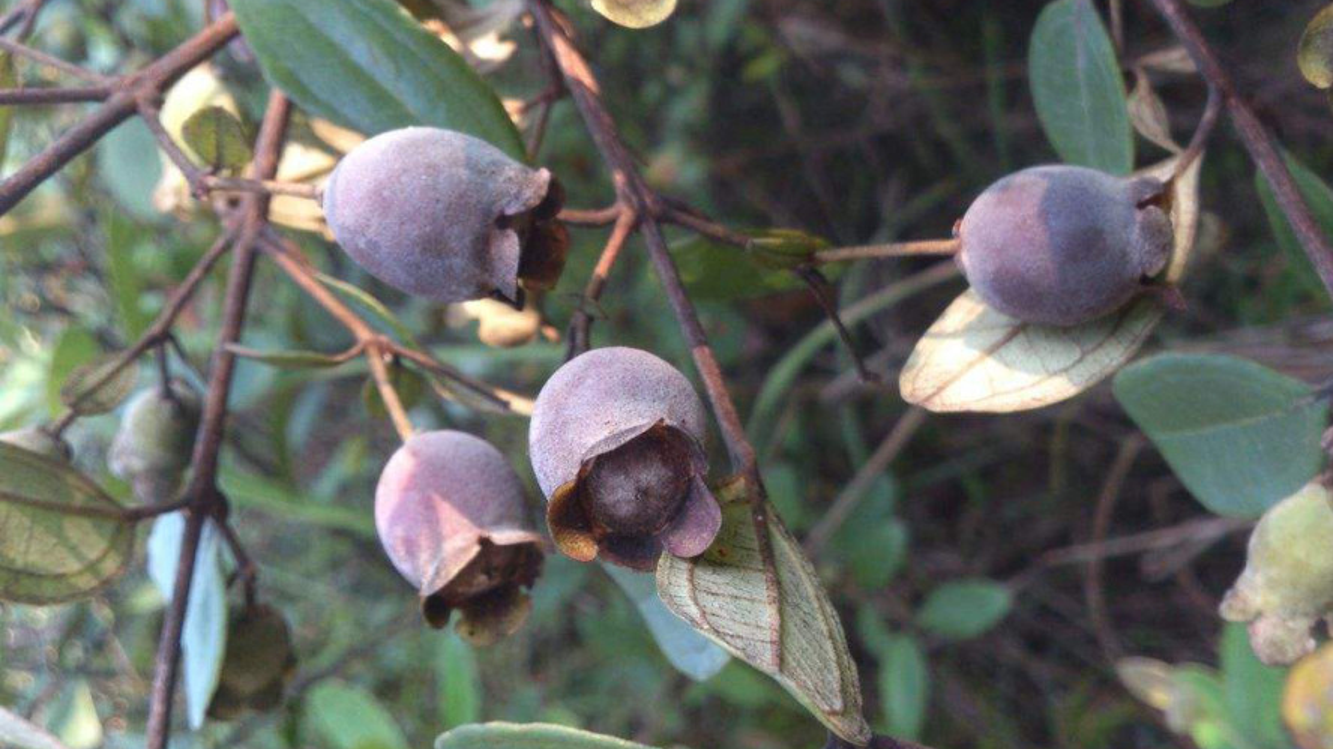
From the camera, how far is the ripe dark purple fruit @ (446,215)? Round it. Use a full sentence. In this image, the depth of the ripe dark purple fruit @ (446,215) is roughly 5 inches.
